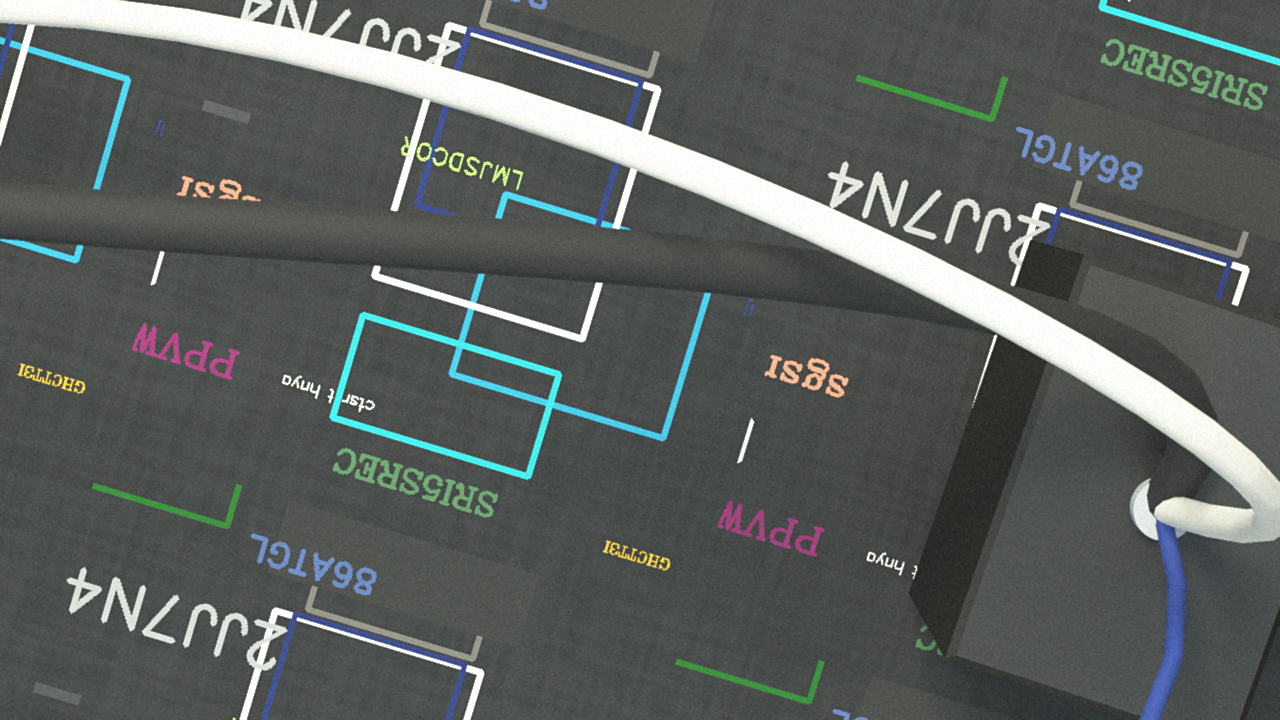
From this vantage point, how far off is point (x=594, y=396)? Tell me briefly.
Looking through the camera, point (x=594, y=396) is about 78.0 cm away.
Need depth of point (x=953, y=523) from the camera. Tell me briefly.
Point (x=953, y=523) sits 74.2 cm from the camera.
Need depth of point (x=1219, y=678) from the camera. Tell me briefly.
Point (x=1219, y=678) sits 68.3 cm from the camera.
